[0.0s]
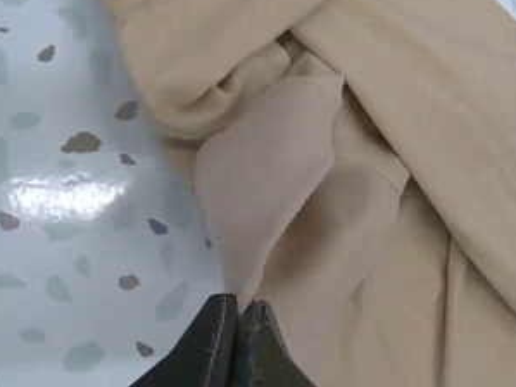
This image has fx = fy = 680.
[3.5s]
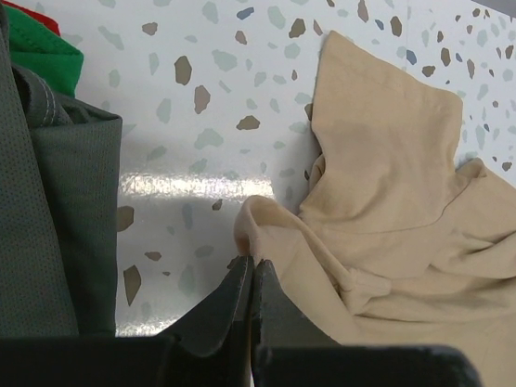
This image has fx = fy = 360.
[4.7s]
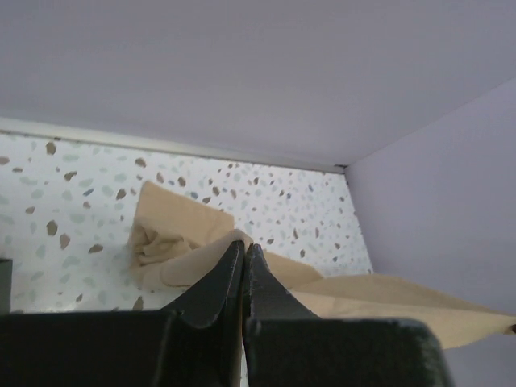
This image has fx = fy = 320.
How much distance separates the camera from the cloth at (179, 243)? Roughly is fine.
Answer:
Around 0.50 metres.
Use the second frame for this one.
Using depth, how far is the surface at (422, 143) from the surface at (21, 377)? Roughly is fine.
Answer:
Around 0.37 metres.
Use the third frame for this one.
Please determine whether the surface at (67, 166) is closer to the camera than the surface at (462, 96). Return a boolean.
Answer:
True
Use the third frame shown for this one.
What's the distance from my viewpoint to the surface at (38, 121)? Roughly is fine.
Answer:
Around 0.45 metres.
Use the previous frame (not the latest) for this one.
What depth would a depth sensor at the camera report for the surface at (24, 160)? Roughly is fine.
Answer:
Around 0.13 metres.
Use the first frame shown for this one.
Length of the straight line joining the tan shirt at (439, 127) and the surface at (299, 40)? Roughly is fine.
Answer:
Around 0.10 metres.
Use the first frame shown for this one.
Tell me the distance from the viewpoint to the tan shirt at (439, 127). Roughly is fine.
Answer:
Around 0.39 metres.
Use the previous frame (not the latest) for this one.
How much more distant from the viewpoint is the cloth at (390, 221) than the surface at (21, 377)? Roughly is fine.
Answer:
Around 0.27 metres.
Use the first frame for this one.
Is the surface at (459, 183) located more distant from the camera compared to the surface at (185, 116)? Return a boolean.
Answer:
True
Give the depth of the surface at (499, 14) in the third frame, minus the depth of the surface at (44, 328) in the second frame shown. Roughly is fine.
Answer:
0.34 metres.
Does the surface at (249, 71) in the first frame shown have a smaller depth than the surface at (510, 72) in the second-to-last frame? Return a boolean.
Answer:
True
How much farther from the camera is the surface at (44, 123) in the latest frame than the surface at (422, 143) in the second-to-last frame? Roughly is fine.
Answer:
0.10 metres.
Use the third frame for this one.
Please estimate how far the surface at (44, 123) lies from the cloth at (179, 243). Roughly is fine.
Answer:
Around 0.26 metres.
